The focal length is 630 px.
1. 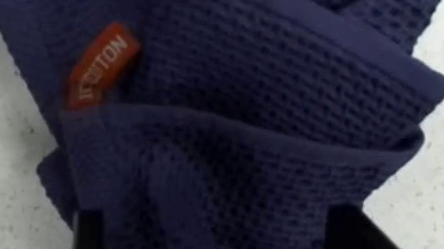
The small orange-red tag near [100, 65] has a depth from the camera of 0.202 m.
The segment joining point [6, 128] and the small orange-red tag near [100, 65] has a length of 0.075 m.
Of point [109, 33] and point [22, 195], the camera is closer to point [109, 33].
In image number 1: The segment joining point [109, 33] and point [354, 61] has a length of 0.075 m.
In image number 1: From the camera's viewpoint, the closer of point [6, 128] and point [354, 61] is point [354, 61].
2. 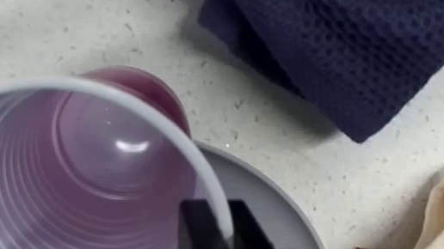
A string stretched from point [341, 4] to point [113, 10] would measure 0.100 m.
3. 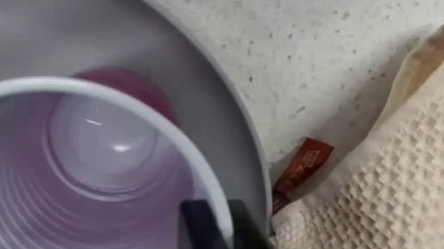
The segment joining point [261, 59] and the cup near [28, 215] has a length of 0.117 m.
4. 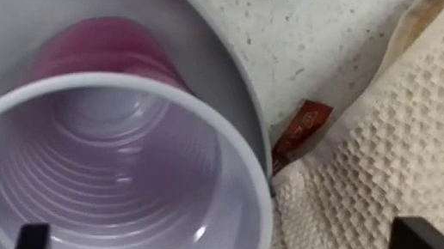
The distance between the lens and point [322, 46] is 0.283 m.
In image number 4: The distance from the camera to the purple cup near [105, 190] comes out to 0.235 m.
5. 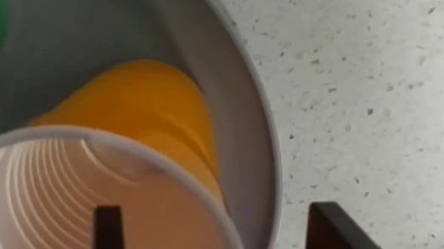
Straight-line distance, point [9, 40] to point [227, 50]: 0.095 m.
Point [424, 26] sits 0.256 m from the camera.
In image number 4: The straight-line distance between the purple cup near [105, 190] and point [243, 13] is 0.095 m.
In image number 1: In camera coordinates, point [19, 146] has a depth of 0.256 m.
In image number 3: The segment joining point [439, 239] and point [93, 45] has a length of 0.150 m.
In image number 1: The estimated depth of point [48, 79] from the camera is 0.225 m.
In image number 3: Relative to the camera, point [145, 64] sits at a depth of 0.256 m.
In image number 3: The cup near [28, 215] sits 0.215 m from the camera.
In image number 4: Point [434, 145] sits 0.247 m from the camera.
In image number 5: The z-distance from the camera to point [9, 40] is 0.266 m.
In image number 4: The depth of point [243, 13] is 0.272 m.
